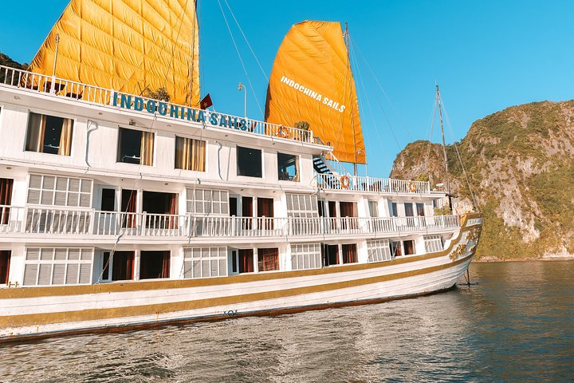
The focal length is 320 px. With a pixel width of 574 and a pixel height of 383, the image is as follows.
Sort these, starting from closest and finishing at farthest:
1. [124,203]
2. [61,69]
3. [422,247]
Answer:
[124,203] → [61,69] → [422,247]

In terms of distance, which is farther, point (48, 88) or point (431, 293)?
point (431, 293)

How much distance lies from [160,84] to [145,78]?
0.93 meters

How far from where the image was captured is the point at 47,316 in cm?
1078

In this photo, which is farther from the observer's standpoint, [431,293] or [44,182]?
[431,293]

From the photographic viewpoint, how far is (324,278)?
53.7ft

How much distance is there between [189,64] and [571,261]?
7948 centimetres

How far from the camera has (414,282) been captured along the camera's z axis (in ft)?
64.0

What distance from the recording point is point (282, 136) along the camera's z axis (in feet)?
59.4

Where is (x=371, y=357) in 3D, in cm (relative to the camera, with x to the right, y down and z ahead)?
(242, 473, 923)

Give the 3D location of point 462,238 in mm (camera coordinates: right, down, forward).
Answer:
(12139, 3276, 22375)

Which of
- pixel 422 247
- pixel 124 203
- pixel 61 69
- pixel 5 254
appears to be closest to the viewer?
pixel 5 254

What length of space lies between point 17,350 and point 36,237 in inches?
134

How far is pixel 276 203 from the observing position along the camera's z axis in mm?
17469

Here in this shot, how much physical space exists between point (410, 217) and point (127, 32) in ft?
67.2

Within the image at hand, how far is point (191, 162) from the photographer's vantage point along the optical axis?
15.5 meters

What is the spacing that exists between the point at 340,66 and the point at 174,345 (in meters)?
23.6

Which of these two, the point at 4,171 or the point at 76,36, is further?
the point at 76,36

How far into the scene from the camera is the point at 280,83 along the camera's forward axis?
28.8 metres

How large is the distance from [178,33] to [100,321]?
17.2 m

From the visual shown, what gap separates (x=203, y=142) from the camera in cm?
1600

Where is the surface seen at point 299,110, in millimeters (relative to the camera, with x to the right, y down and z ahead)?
(1064, -6969, 27906)

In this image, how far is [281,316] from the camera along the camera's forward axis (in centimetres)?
1431
